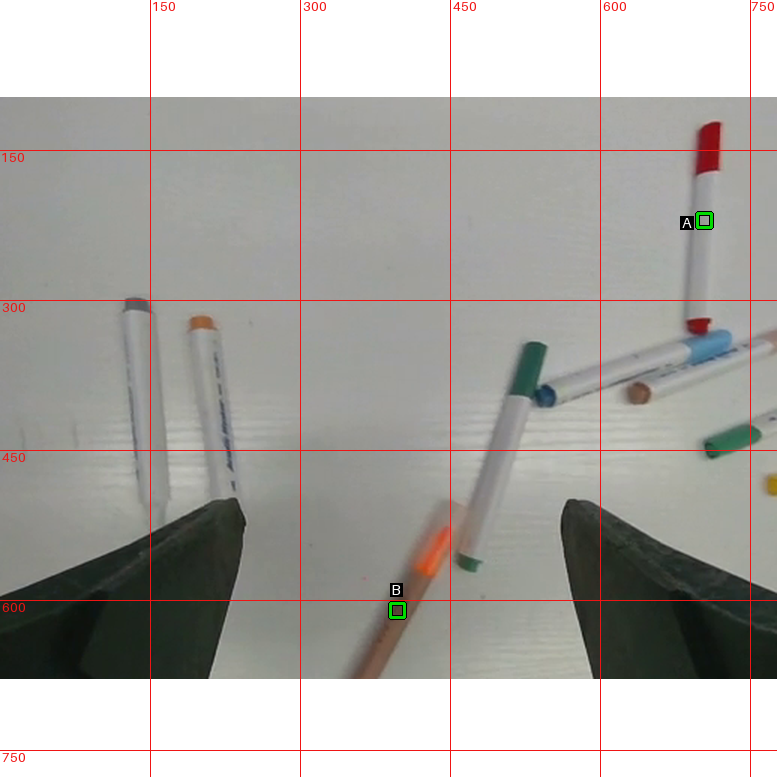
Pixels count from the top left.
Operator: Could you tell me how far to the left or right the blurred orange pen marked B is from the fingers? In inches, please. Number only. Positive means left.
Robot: 0.3
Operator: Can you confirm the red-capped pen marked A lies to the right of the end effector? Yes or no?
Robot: Yes.
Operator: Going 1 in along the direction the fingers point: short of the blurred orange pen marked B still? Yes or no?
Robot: Yes.
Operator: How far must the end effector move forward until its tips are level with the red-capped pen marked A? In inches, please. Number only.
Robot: 9.0
